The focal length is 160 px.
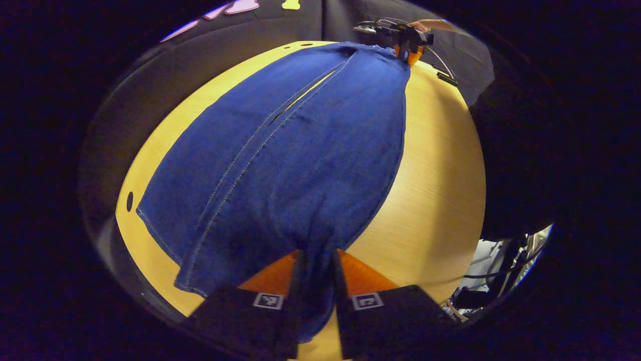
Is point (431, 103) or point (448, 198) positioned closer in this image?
point (448, 198)

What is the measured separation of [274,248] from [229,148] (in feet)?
0.523

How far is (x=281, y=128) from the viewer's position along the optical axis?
7.90 inches

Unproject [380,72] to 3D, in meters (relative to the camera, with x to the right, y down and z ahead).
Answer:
(0.135, -0.280, 0.257)

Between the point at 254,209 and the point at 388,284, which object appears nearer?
the point at 388,284

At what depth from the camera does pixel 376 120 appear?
20.2 cm

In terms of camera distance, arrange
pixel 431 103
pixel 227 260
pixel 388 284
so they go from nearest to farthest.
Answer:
1. pixel 388 284
2. pixel 227 260
3. pixel 431 103

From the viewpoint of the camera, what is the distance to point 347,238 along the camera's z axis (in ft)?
0.486

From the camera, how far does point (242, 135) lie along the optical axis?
0.200 m

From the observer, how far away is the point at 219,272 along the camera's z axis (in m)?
0.127

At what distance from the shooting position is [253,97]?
233 millimetres

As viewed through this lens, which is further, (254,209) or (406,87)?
(406,87)

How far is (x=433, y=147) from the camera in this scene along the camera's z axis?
186 millimetres

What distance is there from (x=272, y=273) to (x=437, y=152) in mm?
253

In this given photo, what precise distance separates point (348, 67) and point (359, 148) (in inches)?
10.03

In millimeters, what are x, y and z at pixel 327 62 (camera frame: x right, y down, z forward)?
(17, -321, 275)

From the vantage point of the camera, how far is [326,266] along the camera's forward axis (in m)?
0.135

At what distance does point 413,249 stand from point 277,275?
0.142 metres

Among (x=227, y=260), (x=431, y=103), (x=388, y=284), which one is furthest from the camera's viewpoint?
(x=431, y=103)

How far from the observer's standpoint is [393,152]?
183 mm

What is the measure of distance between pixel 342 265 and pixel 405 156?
16.1 centimetres

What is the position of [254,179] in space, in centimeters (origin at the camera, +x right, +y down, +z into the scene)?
(-7.5, -0.5, 17.3)

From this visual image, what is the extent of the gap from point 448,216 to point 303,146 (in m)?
0.211
